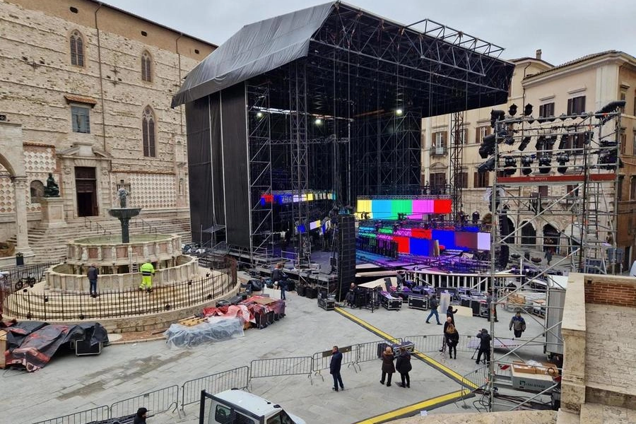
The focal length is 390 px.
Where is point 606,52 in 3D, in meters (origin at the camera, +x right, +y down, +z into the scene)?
(19.14, -10.57, 25.64)

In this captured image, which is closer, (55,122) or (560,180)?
(560,180)

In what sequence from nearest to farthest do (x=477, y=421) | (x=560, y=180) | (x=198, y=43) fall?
(x=477, y=421) < (x=560, y=180) < (x=198, y=43)

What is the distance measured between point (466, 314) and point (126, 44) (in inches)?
1327

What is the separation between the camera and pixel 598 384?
17.6 ft

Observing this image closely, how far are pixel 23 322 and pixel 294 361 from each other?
8.71 metres

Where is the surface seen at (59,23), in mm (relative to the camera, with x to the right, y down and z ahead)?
(-19269, -14050, 28844)

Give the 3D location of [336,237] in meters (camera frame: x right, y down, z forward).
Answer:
(1.10, 1.48, 22.77)

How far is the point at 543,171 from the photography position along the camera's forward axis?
1286 cm

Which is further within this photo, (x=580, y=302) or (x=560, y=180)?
(x=560, y=180)

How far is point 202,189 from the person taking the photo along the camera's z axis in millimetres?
30125

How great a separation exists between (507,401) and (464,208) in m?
30.5

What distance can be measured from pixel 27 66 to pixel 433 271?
3075 cm

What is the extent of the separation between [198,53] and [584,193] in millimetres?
37500

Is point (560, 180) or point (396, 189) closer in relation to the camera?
point (560, 180)

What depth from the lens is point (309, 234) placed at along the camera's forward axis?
23.5 meters

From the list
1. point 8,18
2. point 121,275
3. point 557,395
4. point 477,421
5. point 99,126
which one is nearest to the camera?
point 477,421

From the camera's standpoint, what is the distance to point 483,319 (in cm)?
1593

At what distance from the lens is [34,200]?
27.1 metres

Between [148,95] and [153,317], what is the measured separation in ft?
88.9

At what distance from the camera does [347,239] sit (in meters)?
18.0

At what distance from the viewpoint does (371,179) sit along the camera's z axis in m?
36.1

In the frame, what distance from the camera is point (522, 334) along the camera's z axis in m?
13.9
